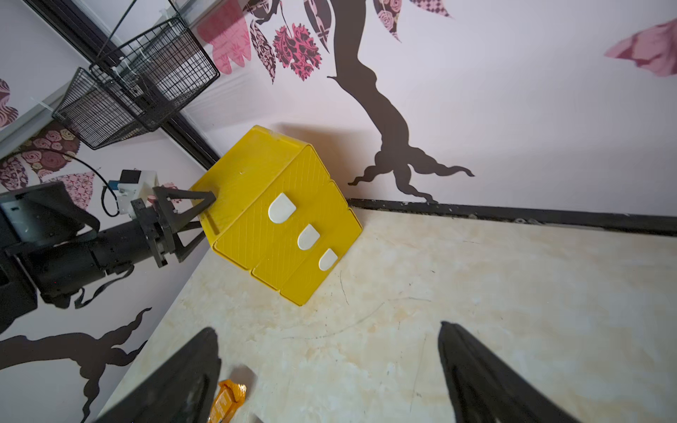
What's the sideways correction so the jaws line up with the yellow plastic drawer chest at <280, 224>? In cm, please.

7.6 cm left to line up with the yellow plastic drawer chest at <280, 224>.

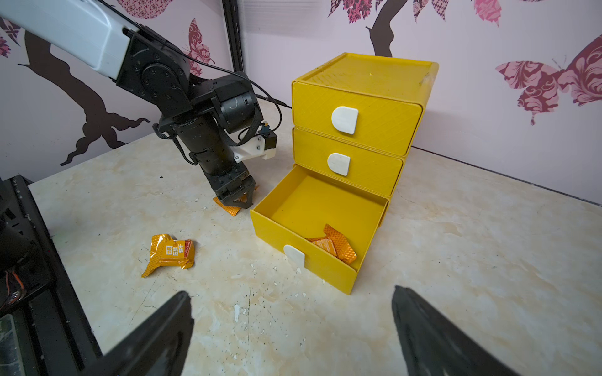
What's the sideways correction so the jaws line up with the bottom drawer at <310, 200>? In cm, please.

3.2 cm right to line up with the bottom drawer at <310, 200>.

